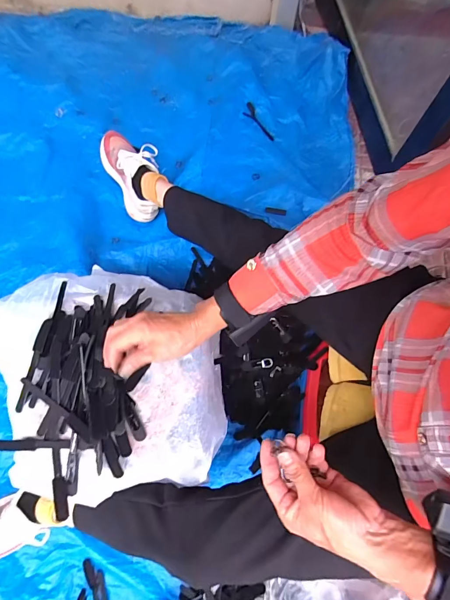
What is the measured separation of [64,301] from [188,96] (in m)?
0.82

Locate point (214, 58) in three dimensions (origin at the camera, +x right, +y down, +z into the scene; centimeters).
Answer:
(-3.4, -79.5, 113.9)

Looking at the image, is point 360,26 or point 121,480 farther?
point 360,26

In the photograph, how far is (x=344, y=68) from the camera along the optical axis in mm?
1003

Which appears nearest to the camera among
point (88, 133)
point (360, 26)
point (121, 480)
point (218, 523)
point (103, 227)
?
point (218, 523)

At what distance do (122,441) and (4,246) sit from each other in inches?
25.91

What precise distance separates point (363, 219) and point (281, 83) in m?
0.97

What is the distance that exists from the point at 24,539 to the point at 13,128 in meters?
1.02

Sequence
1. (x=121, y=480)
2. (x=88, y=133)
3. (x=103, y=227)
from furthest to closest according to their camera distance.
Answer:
(x=88, y=133)
(x=103, y=227)
(x=121, y=480)

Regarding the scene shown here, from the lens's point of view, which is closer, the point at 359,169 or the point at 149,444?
the point at 149,444

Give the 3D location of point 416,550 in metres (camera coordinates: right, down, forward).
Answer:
(0.167, 0.218, 0.301)

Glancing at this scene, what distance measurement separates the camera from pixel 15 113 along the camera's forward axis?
3.287ft

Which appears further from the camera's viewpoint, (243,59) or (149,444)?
(243,59)

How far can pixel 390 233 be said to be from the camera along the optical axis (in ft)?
1.04

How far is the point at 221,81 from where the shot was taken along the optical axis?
1.09m

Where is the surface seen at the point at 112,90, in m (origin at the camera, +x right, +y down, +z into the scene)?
(-0.346, -0.641, 1.061)

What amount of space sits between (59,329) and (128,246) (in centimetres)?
36.9

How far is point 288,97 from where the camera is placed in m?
1.08

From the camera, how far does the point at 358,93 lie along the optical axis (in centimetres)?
99.8

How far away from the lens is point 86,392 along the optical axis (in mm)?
505

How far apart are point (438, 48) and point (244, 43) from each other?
705 millimetres

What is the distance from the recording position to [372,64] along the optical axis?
1237mm

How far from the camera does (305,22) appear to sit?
1.18 meters
